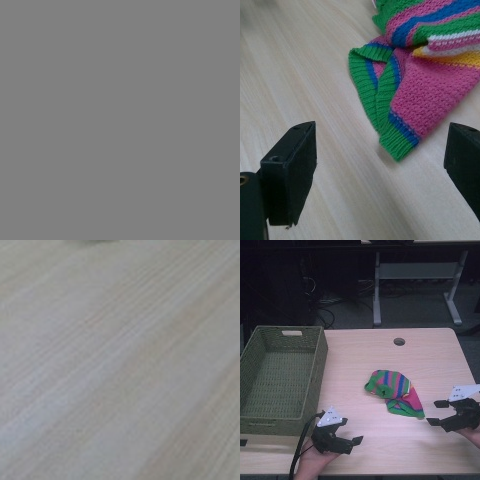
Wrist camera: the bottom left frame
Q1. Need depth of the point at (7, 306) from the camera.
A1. Depth: 0.182 meters.

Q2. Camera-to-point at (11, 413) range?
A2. Close to 0.152 meters.

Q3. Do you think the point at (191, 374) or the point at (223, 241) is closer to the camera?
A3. The point at (191, 374) is closer.

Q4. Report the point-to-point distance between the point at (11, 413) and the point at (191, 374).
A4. approx 0.071 meters

